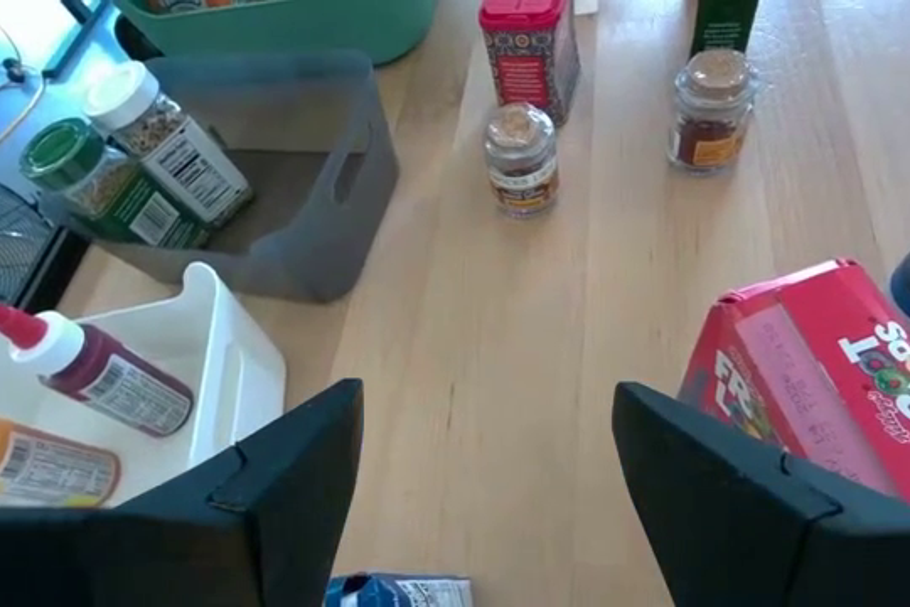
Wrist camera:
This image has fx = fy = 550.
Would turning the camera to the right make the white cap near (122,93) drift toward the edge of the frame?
yes

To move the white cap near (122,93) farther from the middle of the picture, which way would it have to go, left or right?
left

